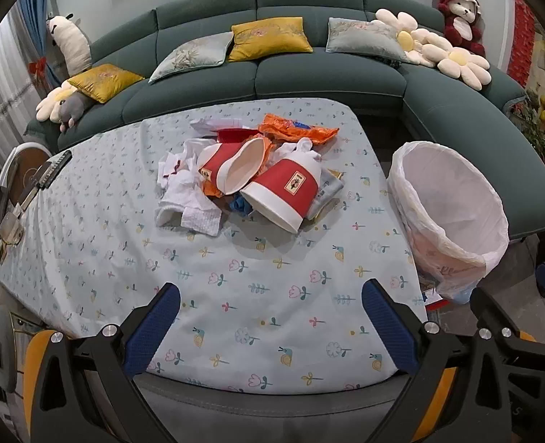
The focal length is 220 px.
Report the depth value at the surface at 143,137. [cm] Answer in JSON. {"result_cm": 47.4}
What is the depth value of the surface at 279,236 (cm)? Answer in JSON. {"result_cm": 28.3}
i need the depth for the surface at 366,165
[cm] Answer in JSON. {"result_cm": 34.2}
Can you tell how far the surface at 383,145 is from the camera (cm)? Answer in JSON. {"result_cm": 104.5}
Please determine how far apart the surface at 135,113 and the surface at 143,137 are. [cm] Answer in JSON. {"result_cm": 61.0}
